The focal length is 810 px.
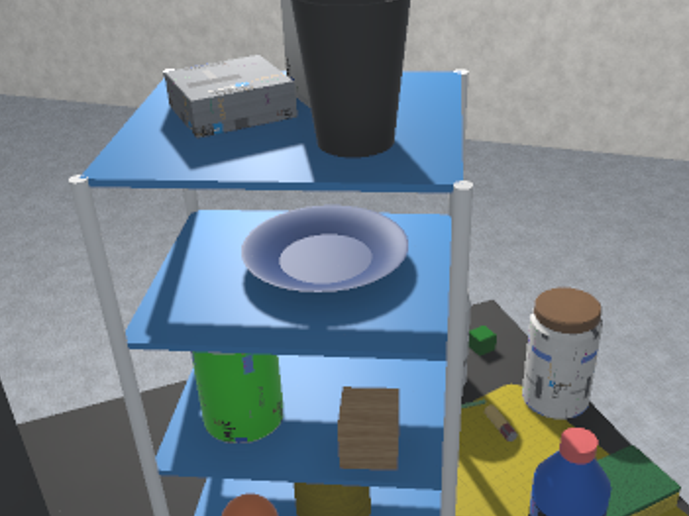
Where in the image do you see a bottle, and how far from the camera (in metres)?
(566, 515), 0.676 metres

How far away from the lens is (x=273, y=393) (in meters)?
0.706

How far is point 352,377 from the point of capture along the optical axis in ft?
2.586

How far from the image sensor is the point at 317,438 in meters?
0.719

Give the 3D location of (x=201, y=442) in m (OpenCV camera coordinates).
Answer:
(-0.128, 0.166, 0.721)

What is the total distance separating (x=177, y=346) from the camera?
2.026 ft

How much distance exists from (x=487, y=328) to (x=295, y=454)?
42.1cm

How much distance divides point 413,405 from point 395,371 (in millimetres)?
51

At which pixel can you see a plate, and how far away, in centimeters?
(324, 248), 72.1 centimeters

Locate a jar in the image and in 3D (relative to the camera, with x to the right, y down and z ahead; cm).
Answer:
(562,352), at (23.7, 10.3, 87.4)

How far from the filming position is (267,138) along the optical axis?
0.594 meters

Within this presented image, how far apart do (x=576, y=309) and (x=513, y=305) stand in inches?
70.58

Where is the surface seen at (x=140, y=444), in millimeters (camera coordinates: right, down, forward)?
(-170, 156, 670)

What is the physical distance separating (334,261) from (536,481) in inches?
10.27

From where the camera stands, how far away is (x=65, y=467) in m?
0.903

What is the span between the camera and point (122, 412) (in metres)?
0.977

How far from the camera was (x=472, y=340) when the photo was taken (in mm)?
1044
